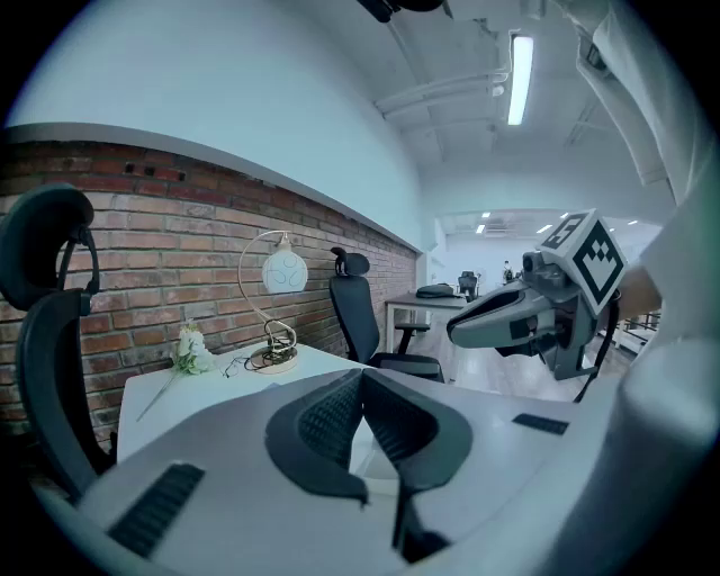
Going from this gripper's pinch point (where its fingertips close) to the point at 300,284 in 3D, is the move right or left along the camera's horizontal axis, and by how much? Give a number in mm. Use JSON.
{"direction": "left", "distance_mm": 189}

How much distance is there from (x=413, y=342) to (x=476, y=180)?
10.071ft

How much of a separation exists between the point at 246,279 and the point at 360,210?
2.684 ft

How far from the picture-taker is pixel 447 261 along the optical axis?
475.0 cm

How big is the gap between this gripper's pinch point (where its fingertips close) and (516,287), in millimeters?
185

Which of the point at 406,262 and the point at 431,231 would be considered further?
the point at 431,231

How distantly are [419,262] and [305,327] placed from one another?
2.595 meters

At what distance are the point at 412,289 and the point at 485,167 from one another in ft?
8.776

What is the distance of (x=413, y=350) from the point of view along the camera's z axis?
2281 millimetres

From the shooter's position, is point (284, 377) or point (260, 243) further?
point (260, 243)

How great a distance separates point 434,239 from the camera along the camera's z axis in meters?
2.867

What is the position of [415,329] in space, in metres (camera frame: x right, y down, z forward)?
(0.369, 0.293, 1.157)

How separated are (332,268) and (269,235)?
1.496ft

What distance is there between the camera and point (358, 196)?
105.1cm

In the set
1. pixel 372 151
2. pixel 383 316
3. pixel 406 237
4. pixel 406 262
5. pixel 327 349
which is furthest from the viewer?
pixel 406 262

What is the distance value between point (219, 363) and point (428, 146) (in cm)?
347.2

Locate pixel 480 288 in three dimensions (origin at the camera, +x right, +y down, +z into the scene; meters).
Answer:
(3.371, 0.016, 4.311)

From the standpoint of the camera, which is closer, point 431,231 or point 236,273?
point 236,273

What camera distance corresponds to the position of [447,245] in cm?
474.6

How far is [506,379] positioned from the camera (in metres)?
1.413

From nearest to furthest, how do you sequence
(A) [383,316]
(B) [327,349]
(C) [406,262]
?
(B) [327,349]
(A) [383,316]
(C) [406,262]

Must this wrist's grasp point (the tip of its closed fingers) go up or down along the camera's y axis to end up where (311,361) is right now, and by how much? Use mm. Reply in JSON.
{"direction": "down", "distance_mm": 183}

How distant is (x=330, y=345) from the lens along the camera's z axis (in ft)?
3.484

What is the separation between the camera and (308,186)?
0.695m

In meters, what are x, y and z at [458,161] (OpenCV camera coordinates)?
(1.762, -2.364, 2.476)

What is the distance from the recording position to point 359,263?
1036 mm

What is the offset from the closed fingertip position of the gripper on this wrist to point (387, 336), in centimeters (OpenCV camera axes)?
(26.0, 49.8, 174.0)
